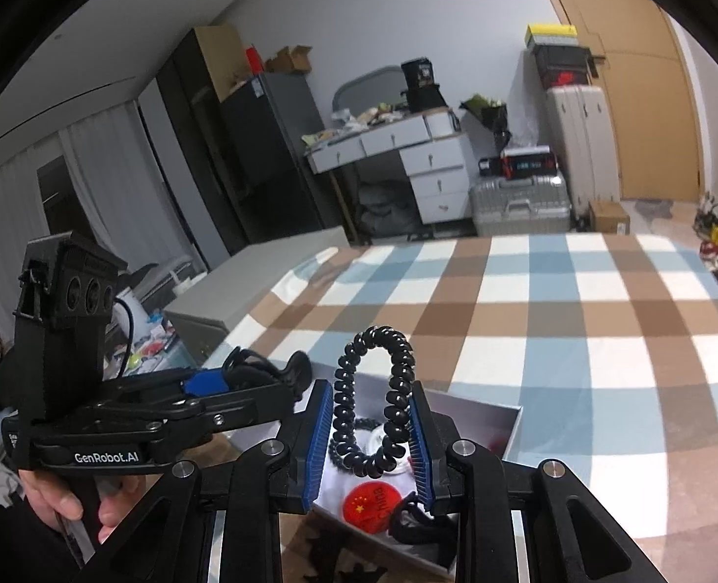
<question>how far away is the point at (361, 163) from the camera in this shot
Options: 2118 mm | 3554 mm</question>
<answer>2118 mm</answer>
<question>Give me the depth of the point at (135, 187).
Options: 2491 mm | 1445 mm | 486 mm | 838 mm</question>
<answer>2491 mm</answer>
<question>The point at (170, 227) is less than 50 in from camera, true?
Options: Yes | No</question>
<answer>No</answer>
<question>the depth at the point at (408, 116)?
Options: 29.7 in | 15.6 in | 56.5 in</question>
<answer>56.5 in</answer>
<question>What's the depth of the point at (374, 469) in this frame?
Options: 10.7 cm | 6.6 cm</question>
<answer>10.7 cm</answer>
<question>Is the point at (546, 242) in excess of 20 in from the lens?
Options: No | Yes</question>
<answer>No</answer>
